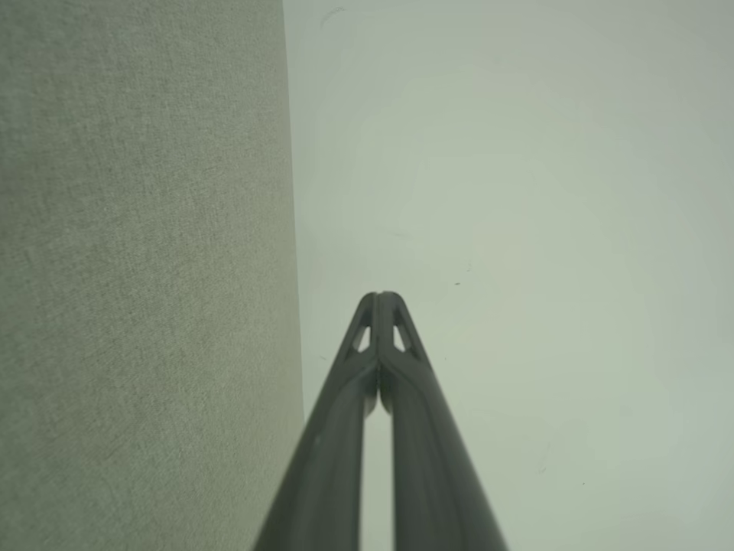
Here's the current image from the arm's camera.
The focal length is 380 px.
[request] What's the camera depth reading for the point at (143, 268)? I need it in cm. Number only.
[reply] 15.1
[request] Work out which of the point at (250, 305) and the point at (94, 87) is closer to the camera.
[reply] point at (94, 87)
[request] How far does the point at (121, 383) lie from the point of view of this shot? I need it in cm. Number only.
[reply] 14.8
[request] Is it the point at (660, 406) or the point at (189, 370) that's farther from the camera?
[reply] point at (660, 406)
